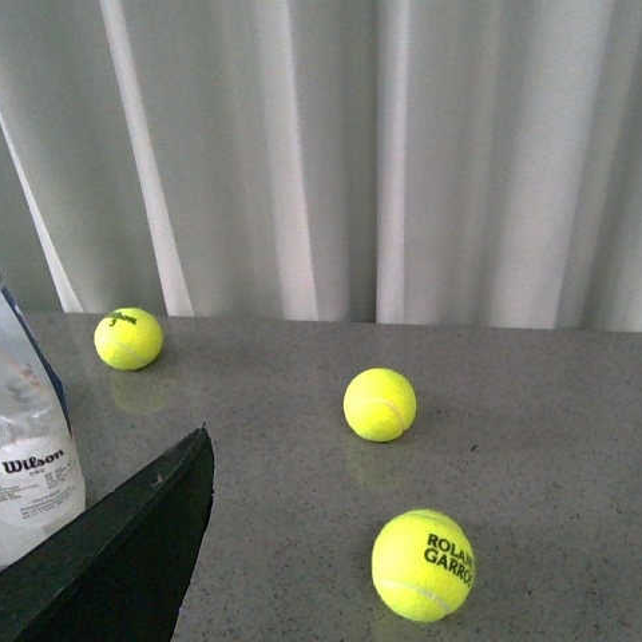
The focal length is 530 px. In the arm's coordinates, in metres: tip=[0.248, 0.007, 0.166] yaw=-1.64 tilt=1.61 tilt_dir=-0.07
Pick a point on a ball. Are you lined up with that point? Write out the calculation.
Ball: at (423, 561)
Where the gripper would land if lowered straight down: below the picture
Error right in the picture ≈ 0.011 m
Error up in the picture ≈ 0.141 m
Picture right, in the arm's axes = (cos(yaw), sin(yaw)) = (cos(-1.64), sin(-1.64)) = (-0.069, -0.998)
Picture up, in the arm's axes = (-sin(yaw), cos(yaw)) = (0.998, -0.069)
Move = error right × picture right + error up × picture up = 0.011 × (-0.069, -0.998) + 0.141 × (0.998, -0.069) = (0.140, -0.021) m
New position = tip + move = (0.248, 0.007) + (0.140, -0.021) = (0.388, -0.014) m
Distance to move = √(0.140² + (-0.021)²) = 0.142 m
Lined up (within 0.02 m)? 0.142 ≥ 0.02, so no
